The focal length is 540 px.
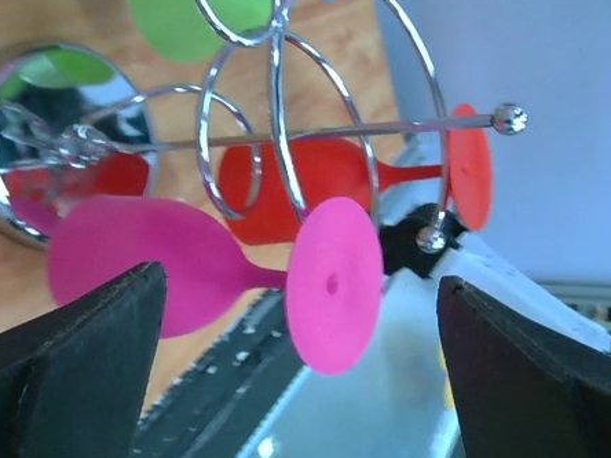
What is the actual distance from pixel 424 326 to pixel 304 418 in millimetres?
380

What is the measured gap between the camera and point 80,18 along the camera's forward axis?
1.284 ft

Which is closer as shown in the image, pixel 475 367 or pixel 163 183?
pixel 475 367

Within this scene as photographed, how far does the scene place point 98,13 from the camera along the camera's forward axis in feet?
1.325

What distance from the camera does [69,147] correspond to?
363mm

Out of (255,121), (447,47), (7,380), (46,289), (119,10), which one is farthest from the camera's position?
(447,47)

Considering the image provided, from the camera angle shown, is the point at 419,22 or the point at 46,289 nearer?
the point at 46,289

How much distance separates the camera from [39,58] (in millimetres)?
350

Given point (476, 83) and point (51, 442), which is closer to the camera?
point (51, 442)

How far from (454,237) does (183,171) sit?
314 millimetres

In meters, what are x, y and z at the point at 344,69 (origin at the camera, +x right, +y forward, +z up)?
(0.053, 0.719, 0.216)

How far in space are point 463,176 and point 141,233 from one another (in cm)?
18.0

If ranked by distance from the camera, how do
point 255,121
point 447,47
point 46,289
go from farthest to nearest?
point 447,47
point 255,121
point 46,289

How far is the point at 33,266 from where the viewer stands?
36.7 cm

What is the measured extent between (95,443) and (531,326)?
85 mm

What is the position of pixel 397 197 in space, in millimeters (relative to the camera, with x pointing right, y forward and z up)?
(141, 829, 49)

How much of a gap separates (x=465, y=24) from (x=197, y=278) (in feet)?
2.287

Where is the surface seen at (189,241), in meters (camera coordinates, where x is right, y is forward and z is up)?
(-0.059, 0.272, -0.006)

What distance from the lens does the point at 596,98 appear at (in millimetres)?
761

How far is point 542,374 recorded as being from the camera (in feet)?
0.267

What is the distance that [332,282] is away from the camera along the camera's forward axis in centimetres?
23.2

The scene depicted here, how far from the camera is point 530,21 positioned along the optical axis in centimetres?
75.6

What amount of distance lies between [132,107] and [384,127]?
0.239 m
